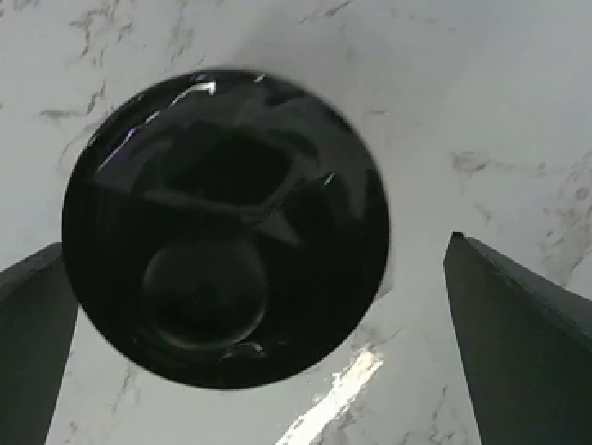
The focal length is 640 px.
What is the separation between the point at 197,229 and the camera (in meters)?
0.11

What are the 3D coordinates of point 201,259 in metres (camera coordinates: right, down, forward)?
(-0.017, 0.006, 0.114)

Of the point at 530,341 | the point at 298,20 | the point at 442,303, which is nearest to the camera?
the point at 530,341

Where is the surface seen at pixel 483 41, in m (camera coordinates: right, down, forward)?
(0.065, -0.063, 0.222)

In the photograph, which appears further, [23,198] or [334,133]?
[23,198]

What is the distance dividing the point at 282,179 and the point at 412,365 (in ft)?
0.49

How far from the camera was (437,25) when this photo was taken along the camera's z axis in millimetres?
220

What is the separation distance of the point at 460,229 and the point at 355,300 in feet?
0.40

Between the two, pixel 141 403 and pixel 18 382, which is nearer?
pixel 18 382

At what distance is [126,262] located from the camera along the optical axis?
0.12m

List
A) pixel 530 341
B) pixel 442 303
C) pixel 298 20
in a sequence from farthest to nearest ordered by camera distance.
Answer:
pixel 442 303, pixel 298 20, pixel 530 341

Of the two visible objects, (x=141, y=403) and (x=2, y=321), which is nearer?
(x=2, y=321)

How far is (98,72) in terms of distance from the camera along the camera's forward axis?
21.8cm

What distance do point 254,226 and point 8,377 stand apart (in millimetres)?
49

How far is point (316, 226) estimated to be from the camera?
116mm

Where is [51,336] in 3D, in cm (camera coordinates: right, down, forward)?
(-5.0, 2.3, 13.1)

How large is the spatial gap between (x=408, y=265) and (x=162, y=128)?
0.14 metres

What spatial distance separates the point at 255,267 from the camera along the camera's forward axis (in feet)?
0.38

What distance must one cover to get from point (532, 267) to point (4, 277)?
0.603 feet

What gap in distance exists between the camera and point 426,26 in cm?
22.0

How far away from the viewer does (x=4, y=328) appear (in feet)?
0.35

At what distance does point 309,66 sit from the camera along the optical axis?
0.22m
